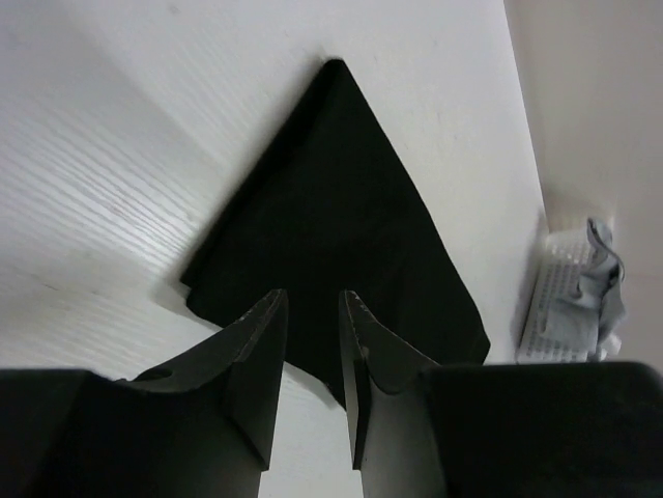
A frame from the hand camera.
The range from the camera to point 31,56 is 5.2 inches.
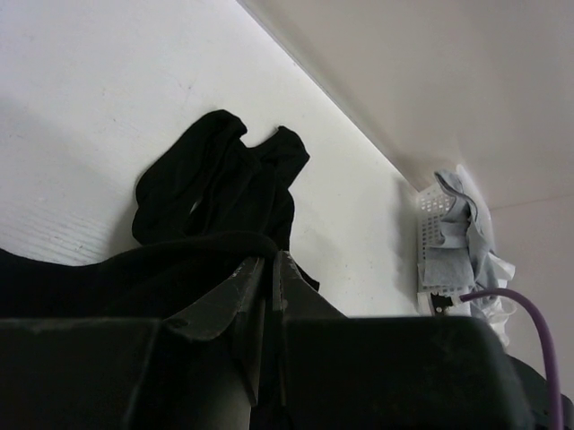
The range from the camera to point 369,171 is 25.3 inches.
